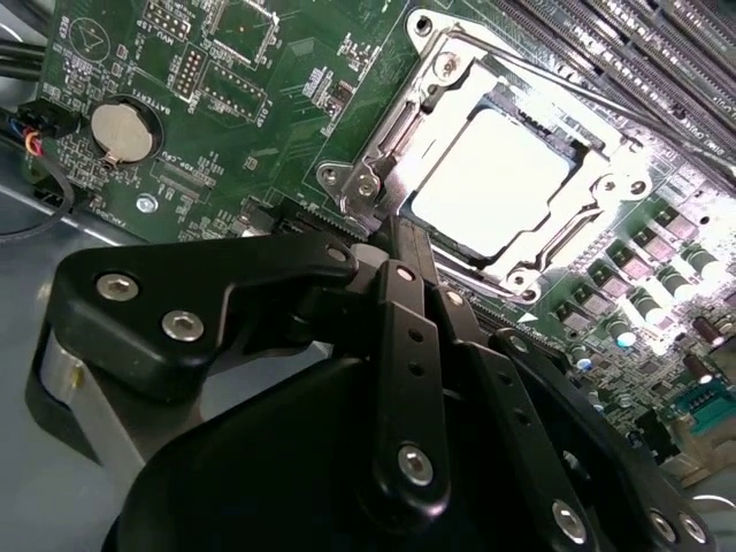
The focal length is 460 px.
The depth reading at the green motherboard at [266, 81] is 146 mm.
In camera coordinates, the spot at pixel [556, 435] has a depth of 104 mm.
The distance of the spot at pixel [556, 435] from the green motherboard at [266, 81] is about 132 mm.
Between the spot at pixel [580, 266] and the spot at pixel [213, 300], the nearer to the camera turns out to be the spot at pixel [213, 300].
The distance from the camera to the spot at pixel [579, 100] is 145 mm.
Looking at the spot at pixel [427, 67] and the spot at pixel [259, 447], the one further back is the spot at pixel [427, 67].
